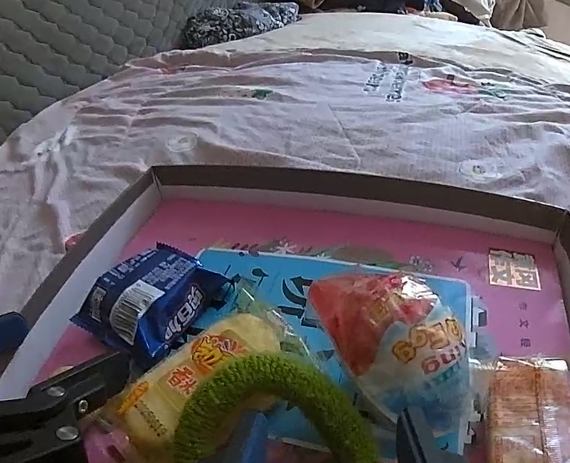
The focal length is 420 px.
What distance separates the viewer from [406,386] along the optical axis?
5.27 inches

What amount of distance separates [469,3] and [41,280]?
2.18 m

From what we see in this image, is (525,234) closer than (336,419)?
No

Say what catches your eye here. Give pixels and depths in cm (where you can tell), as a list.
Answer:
- yellow pack [196, 364]: 16.5 cm
- green ring [301, 452]

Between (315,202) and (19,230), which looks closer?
(315,202)

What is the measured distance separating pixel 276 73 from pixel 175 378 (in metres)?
0.50

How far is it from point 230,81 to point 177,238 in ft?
1.14

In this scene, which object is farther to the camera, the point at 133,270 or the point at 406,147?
the point at 406,147

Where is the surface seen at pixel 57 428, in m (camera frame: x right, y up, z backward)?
(-0.075, -0.057, -0.107)

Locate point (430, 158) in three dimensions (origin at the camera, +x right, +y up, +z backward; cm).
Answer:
(11.7, 6.3, -32.7)

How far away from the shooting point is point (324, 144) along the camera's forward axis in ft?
1.19

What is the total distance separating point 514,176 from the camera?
0.979 ft

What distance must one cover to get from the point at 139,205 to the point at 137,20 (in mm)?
812

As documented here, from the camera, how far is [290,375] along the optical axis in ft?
0.46

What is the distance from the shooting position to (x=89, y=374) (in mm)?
145

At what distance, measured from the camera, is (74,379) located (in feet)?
0.45

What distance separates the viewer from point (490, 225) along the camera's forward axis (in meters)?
0.25

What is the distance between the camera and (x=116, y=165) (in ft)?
1.29
